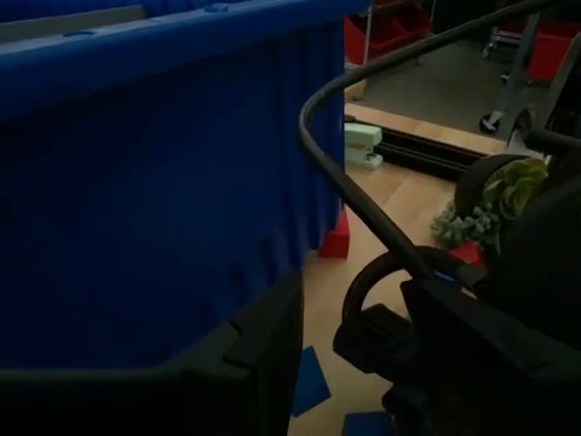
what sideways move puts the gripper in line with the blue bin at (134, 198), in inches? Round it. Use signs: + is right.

-3

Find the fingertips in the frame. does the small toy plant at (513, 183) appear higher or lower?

Higher.

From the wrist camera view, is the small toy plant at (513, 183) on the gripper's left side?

No.

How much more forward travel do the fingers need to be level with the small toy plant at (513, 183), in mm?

265

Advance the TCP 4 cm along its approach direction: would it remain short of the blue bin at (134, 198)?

Yes.

